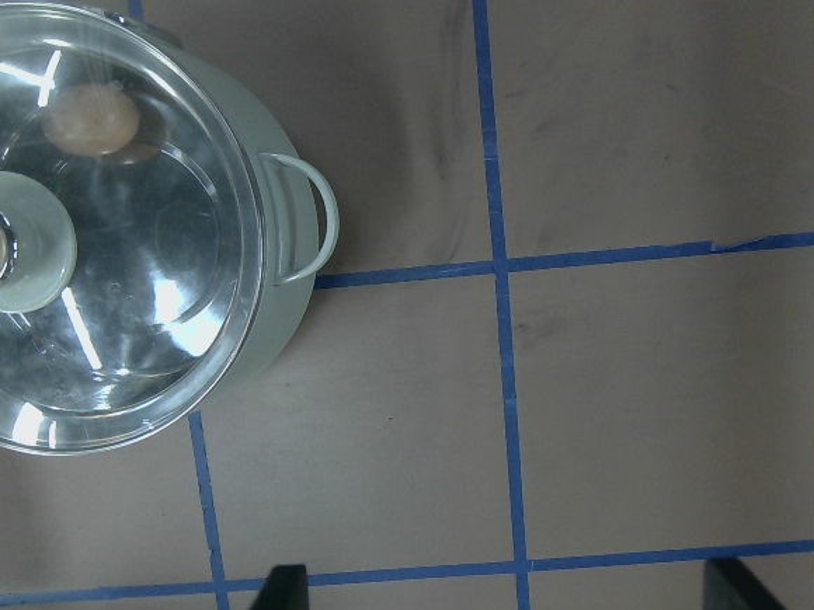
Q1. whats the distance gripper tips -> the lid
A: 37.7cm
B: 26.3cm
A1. A

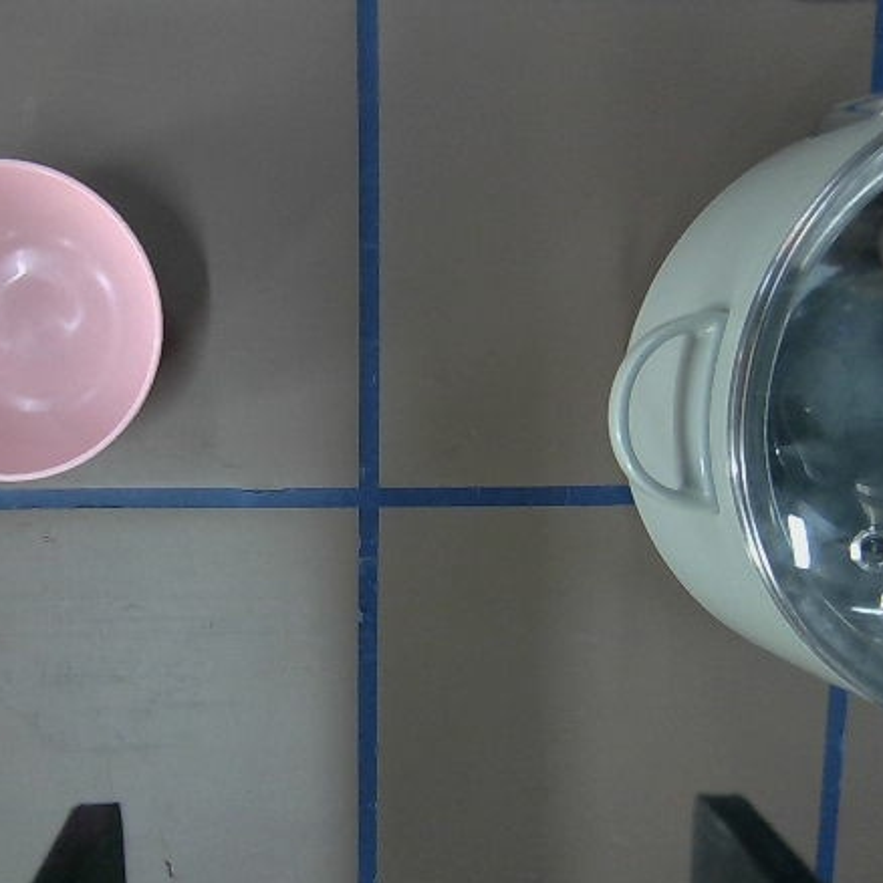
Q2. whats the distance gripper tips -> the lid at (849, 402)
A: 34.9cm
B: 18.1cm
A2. A

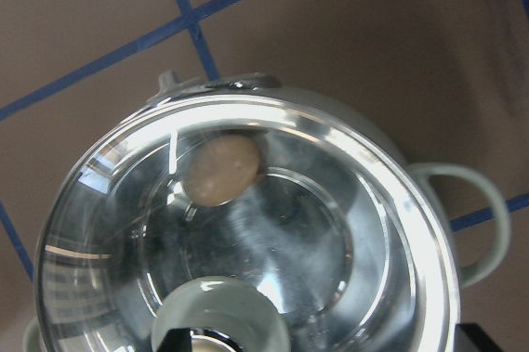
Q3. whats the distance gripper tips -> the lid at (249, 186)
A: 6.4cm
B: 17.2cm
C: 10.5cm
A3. B

